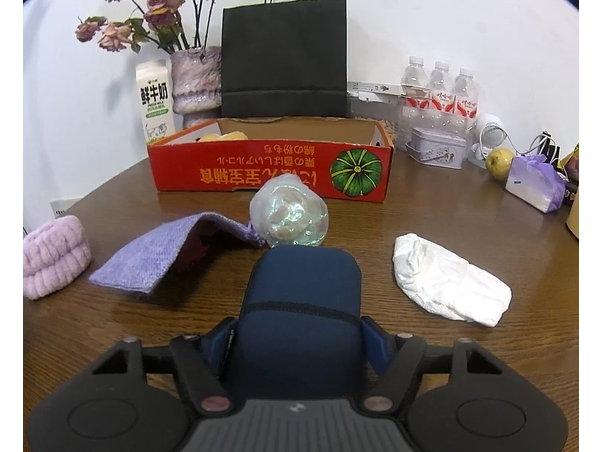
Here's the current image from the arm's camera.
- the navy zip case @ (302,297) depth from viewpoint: 13 cm
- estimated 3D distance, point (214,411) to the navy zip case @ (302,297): 9 cm
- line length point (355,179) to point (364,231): 7 cm
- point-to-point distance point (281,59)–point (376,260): 44 cm
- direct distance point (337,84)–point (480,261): 40 cm
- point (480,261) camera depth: 22 cm
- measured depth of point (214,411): 5 cm
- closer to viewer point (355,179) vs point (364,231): point (364,231)
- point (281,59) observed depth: 47 cm
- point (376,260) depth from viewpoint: 23 cm
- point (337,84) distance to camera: 47 cm
